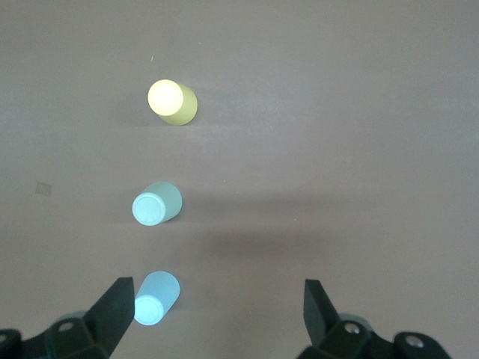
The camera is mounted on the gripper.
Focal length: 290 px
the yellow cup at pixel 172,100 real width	2.5 in
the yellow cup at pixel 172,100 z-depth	17.9 in
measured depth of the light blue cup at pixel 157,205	18.6 in
